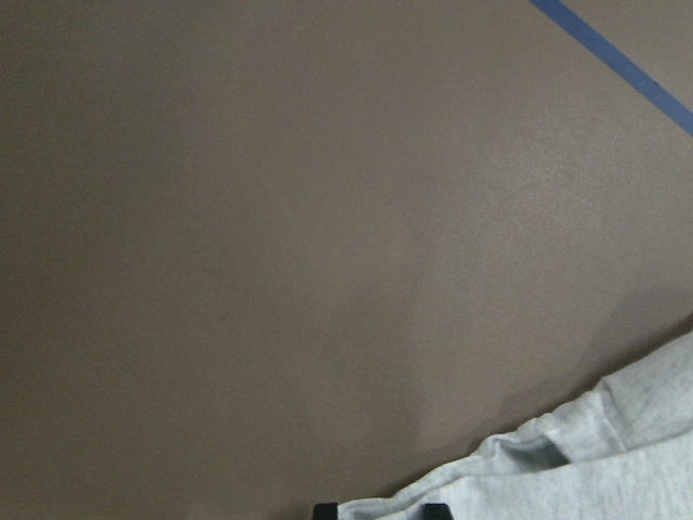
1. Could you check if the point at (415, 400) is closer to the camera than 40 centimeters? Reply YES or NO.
YES.
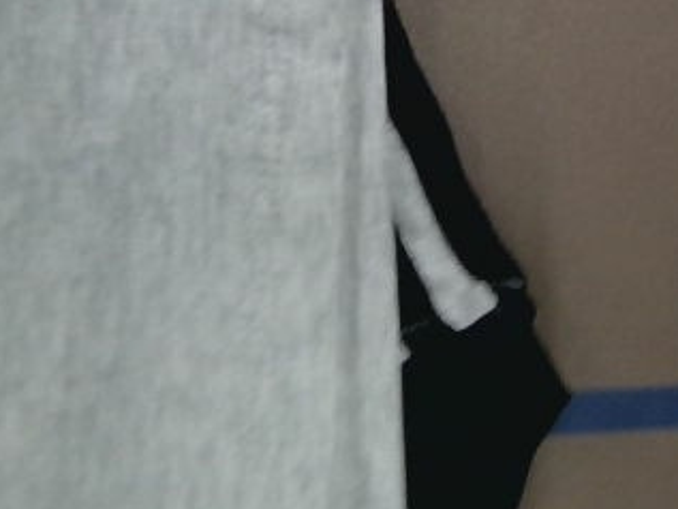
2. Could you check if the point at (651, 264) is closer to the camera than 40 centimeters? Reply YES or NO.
YES.
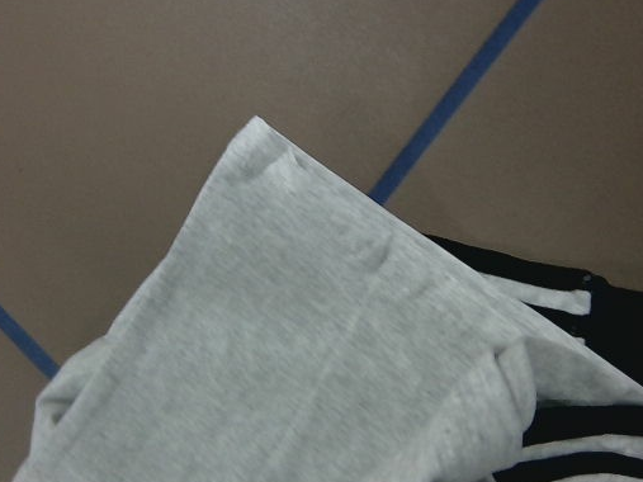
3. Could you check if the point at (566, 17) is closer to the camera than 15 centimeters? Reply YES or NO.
NO.
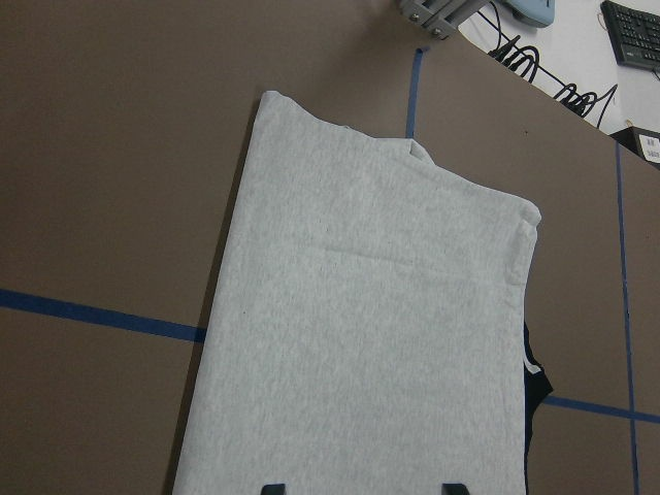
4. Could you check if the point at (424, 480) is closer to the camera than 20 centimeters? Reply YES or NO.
NO.
